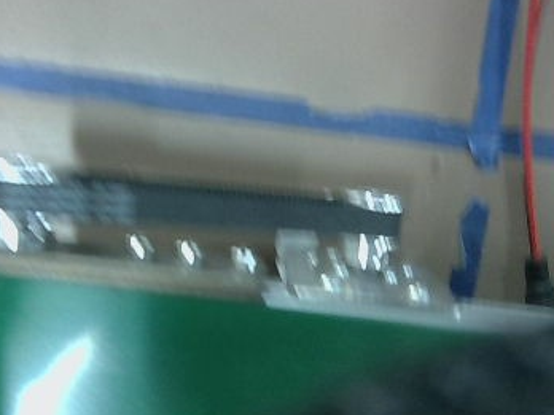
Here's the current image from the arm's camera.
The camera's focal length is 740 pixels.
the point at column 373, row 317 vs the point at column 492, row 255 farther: the point at column 492, row 255
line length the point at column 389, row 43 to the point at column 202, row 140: 8 centimeters
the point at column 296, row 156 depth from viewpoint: 29 centimeters
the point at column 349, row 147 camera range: 28 centimeters
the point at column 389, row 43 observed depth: 28 centimeters
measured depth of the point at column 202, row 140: 29 centimeters
